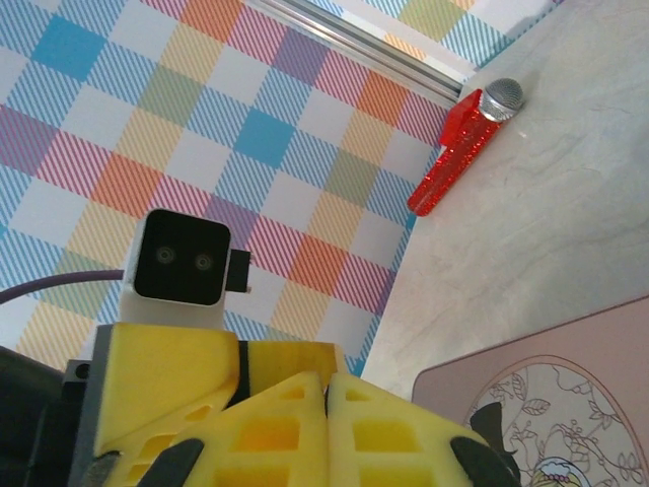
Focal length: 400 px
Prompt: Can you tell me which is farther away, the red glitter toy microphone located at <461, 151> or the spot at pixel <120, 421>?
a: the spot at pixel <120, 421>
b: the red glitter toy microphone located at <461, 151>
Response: b

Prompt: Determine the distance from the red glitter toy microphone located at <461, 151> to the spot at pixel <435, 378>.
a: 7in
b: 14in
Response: b

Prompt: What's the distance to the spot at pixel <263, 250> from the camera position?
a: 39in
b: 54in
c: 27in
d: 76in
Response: c

